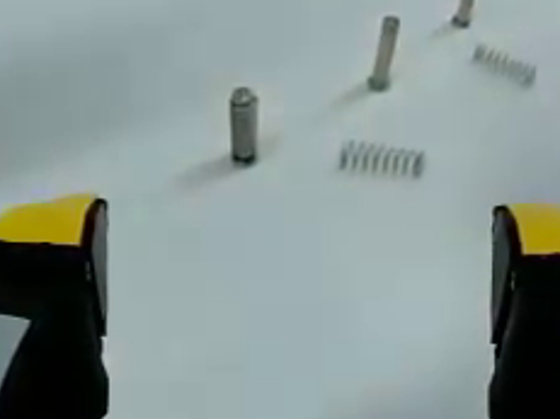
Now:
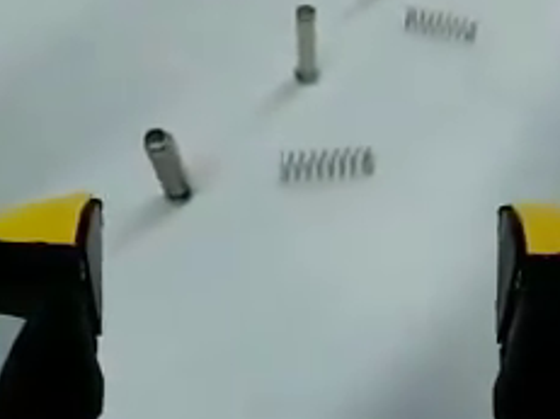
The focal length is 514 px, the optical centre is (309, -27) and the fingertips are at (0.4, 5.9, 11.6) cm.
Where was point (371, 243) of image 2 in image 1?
[408, 236]
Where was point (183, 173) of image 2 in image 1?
[254, 137]
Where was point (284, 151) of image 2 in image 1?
[346, 140]
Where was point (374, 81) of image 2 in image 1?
[439, 100]
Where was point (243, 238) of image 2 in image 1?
[294, 208]
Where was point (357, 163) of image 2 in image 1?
[409, 164]
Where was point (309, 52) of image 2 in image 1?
[385, 62]
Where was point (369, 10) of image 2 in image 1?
[443, 40]
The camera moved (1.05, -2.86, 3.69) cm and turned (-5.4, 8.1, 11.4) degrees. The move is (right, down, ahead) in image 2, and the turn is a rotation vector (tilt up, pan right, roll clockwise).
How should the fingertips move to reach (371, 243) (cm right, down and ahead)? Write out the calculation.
In image 1: (408, 236)
Lens distortion: large, but it has little effect on this depth
Corrected for the turn = (408, 236) rotated by (5.4, -8.1, -11.4) degrees = (374, 157)
Disparity in y = 157 − 243 = -86 px
Pixels from centre = 157 − (-27) = 184 px
Depth = (focal length × move down − pixels from centre × move ahead) / disparity = (514 × (-2.86) − 184 × 3.69) / (-86) = (-1470.04 − 678.96) / (-86) = -2149 / (-86) = 25.0 cm
Right of the camera ≈ 3.3 cm
Down from the camera ≈ 14.6 cm
From the fingertips = (right, down, depth) − fingertips = (3.3, 14.6, 25.0) − (0.4, 5.9, 11.6) = (2.9, 8.7, 13.4) cm
Between the fingers? no
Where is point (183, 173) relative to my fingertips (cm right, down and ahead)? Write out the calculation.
In image 1: (254, 137)
Lens distortion: too large to triangulate
Estimated depth ≈ 25.1 cm
Right of the camera ≈ -6.7 cm
Down from the camera ≈ 10.5 cm
From the fingertips = (right, down, depth) − fingertips = (-6.7, 10.5, 25.1) − (0.4, 5.9, 11.6) = (-7.1, 4.6, 13.5) cm
Between the fingers? no
